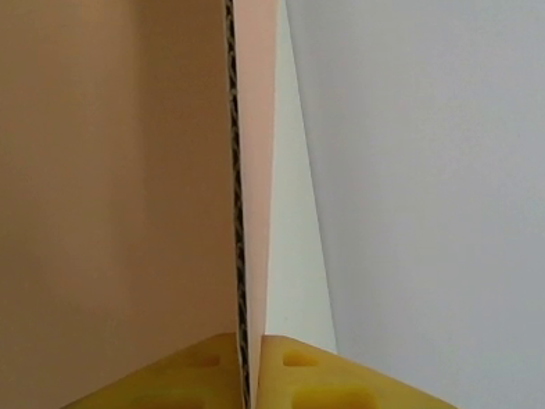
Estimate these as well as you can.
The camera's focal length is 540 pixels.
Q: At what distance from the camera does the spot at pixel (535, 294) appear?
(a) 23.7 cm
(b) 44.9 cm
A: (b) 44.9 cm
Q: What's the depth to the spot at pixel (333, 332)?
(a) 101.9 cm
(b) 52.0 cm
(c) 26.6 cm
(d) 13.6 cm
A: (b) 52.0 cm
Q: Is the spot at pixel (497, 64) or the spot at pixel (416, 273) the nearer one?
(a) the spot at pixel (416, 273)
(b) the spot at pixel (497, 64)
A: (b) the spot at pixel (497, 64)
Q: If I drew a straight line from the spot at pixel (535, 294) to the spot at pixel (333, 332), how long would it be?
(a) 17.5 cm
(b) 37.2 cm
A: (a) 17.5 cm
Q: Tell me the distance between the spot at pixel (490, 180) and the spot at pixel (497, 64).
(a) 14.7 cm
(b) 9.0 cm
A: (b) 9.0 cm
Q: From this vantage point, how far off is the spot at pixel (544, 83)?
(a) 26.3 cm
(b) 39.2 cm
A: (b) 39.2 cm
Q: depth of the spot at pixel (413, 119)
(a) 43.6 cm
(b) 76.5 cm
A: (a) 43.6 cm
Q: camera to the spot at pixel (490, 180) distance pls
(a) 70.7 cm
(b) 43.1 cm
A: (b) 43.1 cm
